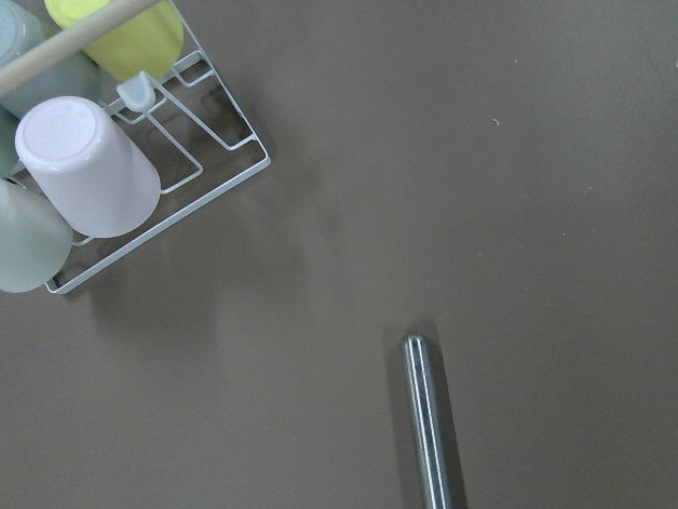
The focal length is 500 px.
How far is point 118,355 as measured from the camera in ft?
1.440

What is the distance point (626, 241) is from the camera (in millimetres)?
429

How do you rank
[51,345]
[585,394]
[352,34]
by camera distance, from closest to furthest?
1. [585,394]
2. [51,345]
3. [352,34]

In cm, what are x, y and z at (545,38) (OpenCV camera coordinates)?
(19.2, -20.1, 46.6)

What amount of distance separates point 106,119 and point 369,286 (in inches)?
9.39

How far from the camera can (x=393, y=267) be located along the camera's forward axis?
437 mm

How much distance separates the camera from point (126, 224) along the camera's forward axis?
366 millimetres

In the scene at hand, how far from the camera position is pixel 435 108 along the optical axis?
1.510 ft

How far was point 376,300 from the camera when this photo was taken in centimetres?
43.3

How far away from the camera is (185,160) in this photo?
465mm

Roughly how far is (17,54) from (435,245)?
1.094 feet

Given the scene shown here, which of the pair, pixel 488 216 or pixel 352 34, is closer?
pixel 488 216

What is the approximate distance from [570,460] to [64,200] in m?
0.424

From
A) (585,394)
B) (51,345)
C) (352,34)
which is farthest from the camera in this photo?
(352,34)

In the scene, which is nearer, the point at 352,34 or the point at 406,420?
the point at 406,420

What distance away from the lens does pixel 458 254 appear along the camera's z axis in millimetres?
436

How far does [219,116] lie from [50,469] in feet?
1.123

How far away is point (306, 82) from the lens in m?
0.472

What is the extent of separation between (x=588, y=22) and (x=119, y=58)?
0.413 m

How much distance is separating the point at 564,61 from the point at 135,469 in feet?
1.714

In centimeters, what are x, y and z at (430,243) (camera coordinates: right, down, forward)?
(8.0, -0.9, 43.9)

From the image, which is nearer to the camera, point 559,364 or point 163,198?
point 559,364

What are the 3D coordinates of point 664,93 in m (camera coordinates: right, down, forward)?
(0.294, -0.145, 0.450)
